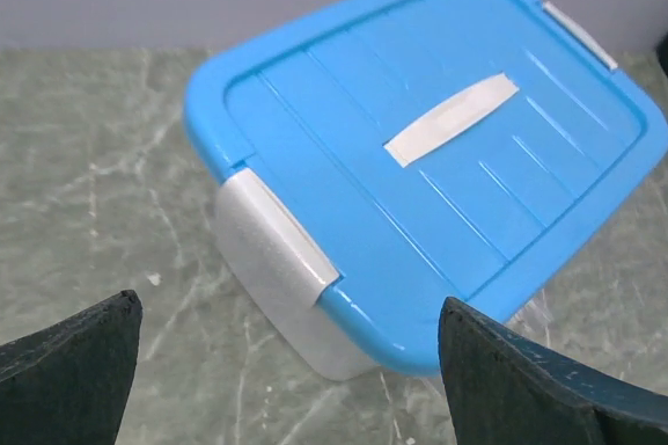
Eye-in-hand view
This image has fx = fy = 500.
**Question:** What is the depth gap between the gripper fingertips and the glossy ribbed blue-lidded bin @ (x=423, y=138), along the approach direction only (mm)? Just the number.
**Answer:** 181

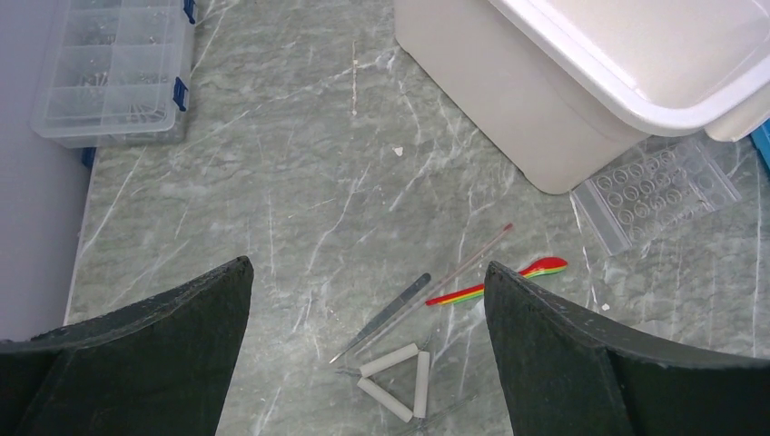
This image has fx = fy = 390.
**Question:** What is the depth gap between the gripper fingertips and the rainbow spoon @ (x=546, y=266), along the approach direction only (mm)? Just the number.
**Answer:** 126

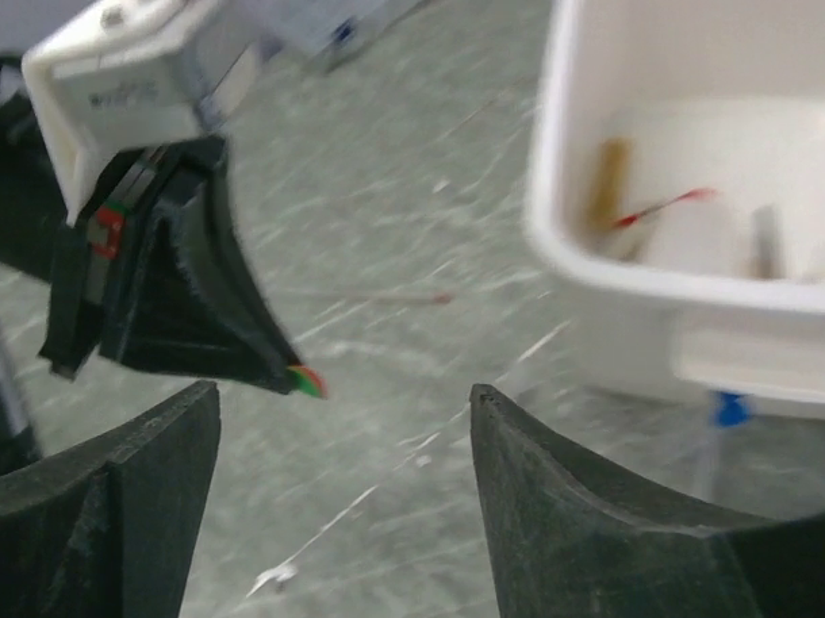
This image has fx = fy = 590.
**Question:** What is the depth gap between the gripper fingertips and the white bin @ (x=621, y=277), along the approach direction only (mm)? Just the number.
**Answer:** 94

